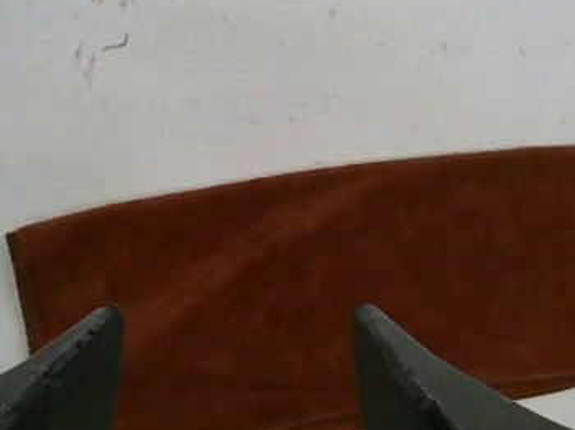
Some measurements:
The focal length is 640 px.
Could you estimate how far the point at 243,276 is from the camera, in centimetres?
33.5 centimetres.
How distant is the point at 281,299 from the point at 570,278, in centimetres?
18.9 centimetres.
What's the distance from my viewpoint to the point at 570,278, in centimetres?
40.0 centimetres.
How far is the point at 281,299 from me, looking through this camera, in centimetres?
34.0 centimetres.
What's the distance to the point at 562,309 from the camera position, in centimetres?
39.6 centimetres.
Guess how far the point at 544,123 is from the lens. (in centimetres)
41.6 centimetres.
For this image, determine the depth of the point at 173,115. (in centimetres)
33.9 centimetres.
